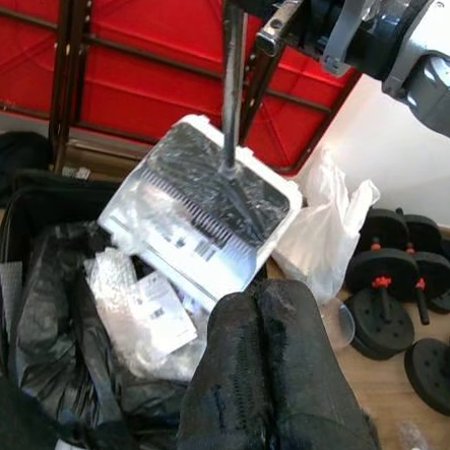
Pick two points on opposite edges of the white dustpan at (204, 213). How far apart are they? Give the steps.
Actual size ≈ 25.2 cm
Opposite edges: (138, 165), (266, 259)
Apparent size = sqrt((266 - 138)^2 + (259 - 165)^2) = 159 px
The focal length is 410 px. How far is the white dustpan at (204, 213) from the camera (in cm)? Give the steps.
Distance = focal length * actual size / apparent size = 410 * 25.2 / 159 = 65.0 cm
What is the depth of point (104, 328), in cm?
68.2
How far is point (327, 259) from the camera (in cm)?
111.3
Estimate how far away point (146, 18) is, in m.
0.804
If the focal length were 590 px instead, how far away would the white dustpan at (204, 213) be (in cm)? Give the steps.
Distance = focal length * actual size / apparent size = 590 * 25.2 / 159 = 93.5 cm
